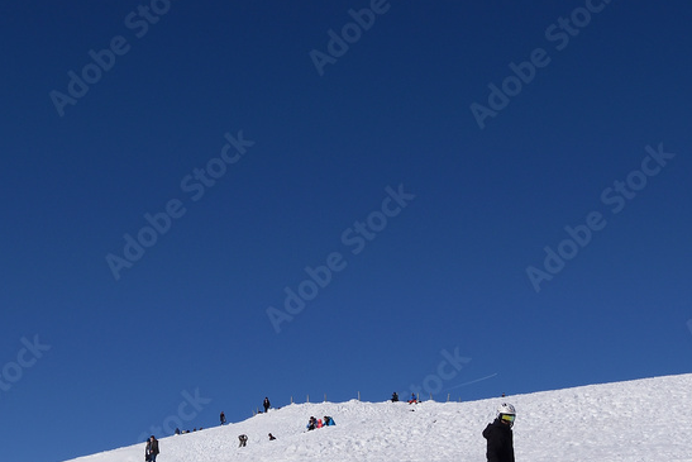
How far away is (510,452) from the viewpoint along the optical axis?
1198cm

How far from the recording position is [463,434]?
110 ft

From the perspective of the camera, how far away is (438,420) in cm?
3619

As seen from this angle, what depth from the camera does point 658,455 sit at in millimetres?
23254

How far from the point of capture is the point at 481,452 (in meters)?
29.5

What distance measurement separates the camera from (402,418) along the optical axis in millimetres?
37688

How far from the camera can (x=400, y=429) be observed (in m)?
35.2

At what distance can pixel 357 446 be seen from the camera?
32746mm

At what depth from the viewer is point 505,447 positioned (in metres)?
11.9

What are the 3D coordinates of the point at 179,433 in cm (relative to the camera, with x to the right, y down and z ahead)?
(-1104, 1360, 6043)
